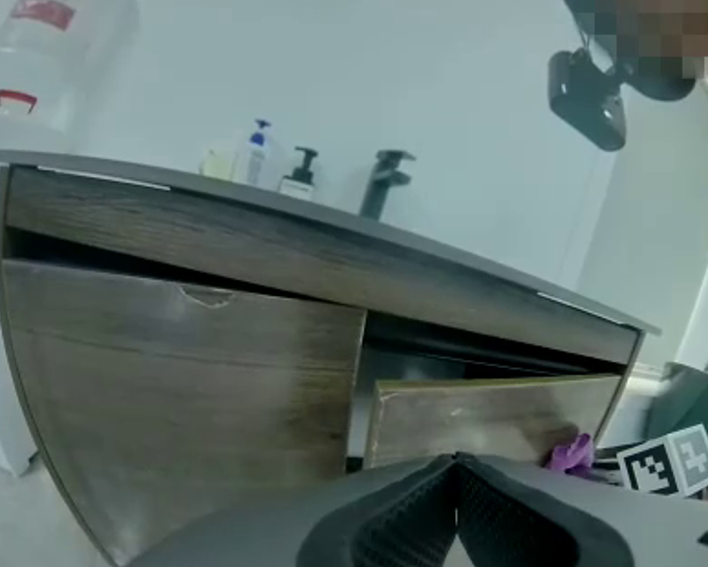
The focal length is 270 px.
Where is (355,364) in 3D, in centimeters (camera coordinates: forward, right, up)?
(23.7, 0.0, -7.0)

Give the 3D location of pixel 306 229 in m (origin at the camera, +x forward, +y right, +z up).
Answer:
(0.208, -0.035, 0.039)

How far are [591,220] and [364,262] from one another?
0.922 meters

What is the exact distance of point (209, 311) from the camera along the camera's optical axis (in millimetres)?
218

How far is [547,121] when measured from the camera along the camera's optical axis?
2.067ft

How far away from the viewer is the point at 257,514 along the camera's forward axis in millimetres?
67

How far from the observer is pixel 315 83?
2.006ft

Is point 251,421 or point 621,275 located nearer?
point 251,421

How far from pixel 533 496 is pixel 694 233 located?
6.681ft

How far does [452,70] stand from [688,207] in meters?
1.541

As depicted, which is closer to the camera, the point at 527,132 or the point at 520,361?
the point at 520,361

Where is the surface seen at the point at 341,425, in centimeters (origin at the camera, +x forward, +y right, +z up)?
(24.6, -1.7, -13.2)

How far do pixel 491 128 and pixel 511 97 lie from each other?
12.3 centimetres

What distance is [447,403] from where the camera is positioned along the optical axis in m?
0.207

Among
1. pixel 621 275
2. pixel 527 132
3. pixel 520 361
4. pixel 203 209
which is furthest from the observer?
pixel 621 275

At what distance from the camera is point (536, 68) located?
597 mm

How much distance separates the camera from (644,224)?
795 mm

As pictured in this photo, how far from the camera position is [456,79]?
611 mm

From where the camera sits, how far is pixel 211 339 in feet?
0.729

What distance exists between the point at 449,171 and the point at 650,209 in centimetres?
108.3

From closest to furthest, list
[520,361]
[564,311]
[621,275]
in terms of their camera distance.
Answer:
[564,311] → [520,361] → [621,275]

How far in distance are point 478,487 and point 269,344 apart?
19.0 centimetres

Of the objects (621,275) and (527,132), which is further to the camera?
(621,275)
